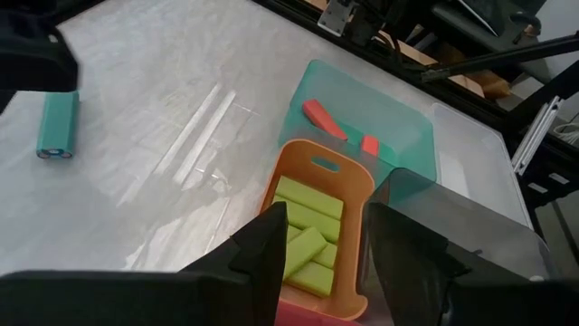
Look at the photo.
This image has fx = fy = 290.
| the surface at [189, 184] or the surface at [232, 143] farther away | the surface at [232, 143] |
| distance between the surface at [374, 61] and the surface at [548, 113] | 33.2 centimetres |
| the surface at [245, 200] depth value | 30.1 centimetres |
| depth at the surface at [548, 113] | 53.1 centimetres |
